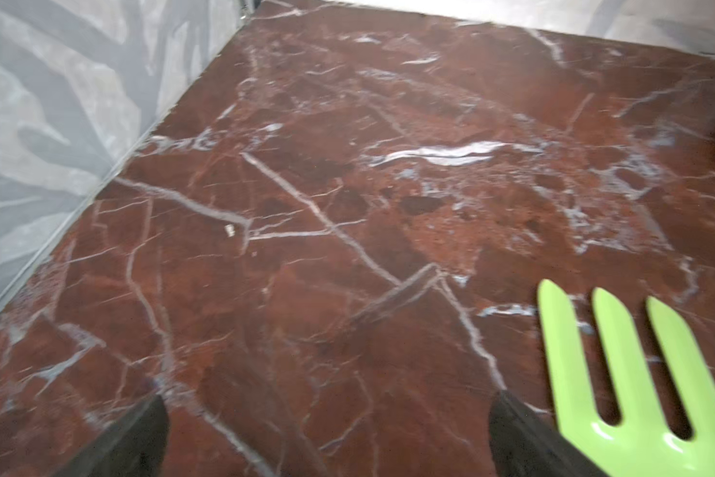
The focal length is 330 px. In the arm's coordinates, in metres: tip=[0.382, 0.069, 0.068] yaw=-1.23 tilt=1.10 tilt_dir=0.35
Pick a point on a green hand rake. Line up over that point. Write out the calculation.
Green hand rake: pixel (647, 460)
Where the gripper would land: (327, 433)
Gap right in the picture ≈ 0.129 m
Gap up in the picture ≈ -0.010 m
Picture right, in the arm's axes = (cos(yaw), sin(yaw)) = (cos(-1.23), sin(-1.23)) = (0.334, -0.942)
Picture up, in the arm's axes = (-sin(yaw), cos(yaw)) = (0.942, 0.334)
Move = gap right · picture right + gap up · picture up = 0.129 · (0.334, -0.942) + (-0.010) · (0.942, 0.334) = (0.034, -0.125) m
New position = tip + move = (0.382, 0.069) + (0.034, -0.125) = (0.416, -0.056) m
Distance to move = √(0.034² + (-0.125)²) = 0.130 m
Lined up before moving (within 0.02 m)? 0.130 ≥ 0.02, so no
